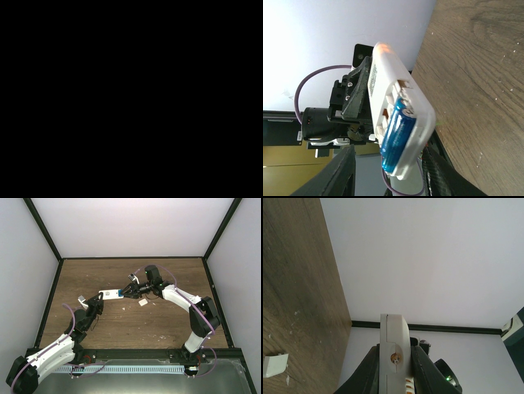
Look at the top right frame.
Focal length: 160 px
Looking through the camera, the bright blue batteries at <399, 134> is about 78 mm away.
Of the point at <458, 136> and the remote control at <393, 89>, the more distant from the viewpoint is the point at <458, 136>.
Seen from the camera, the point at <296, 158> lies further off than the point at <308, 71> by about 2148 mm.
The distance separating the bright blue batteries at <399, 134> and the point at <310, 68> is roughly 650 mm.
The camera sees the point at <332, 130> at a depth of 268 mm.
